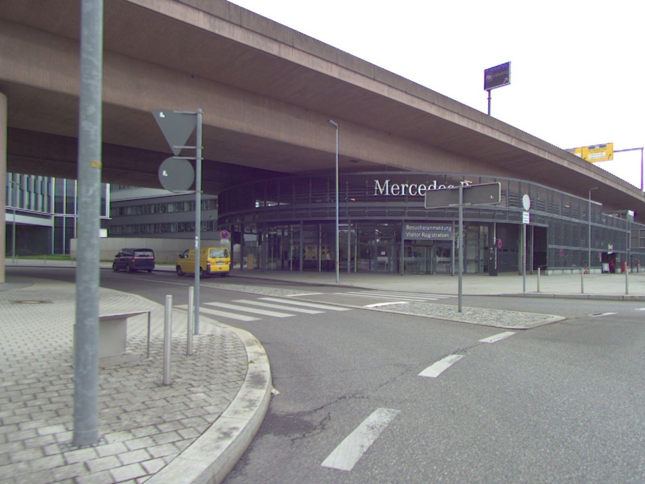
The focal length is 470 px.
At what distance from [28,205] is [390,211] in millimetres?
51840

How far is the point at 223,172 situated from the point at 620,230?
153ft

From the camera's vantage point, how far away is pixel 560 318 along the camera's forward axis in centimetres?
1153

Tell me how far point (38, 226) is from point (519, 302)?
67.9m

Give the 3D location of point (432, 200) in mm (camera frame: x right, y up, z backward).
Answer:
(3102, 1119, -13650)

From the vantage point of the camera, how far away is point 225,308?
12.8m

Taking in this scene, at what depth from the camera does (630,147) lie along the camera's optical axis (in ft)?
251

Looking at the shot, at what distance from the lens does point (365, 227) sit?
37.9 m

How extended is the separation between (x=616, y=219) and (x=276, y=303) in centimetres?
5474

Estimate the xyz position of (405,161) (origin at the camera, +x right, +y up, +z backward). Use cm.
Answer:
(610, 571, -3564)

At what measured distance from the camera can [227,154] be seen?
101 ft

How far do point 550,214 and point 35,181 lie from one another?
2462 inches

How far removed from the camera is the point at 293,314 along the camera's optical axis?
11749 millimetres

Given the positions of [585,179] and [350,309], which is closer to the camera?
[350,309]

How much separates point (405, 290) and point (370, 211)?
549 inches

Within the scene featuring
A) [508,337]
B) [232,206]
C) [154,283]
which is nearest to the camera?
[508,337]

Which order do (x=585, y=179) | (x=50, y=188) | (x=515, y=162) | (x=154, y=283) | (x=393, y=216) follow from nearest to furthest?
(x=154, y=283)
(x=393, y=216)
(x=515, y=162)
(x=585, y=179)
(x=50, y=188)

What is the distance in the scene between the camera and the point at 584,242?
156 feet

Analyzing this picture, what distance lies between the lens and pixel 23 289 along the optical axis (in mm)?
15089

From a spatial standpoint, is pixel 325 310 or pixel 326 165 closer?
pixel 325 310

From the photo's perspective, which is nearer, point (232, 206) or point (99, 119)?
point (99, 119)

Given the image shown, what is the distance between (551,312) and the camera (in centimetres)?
1261

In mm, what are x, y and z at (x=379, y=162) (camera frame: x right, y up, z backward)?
(3973, 5435, -33980)
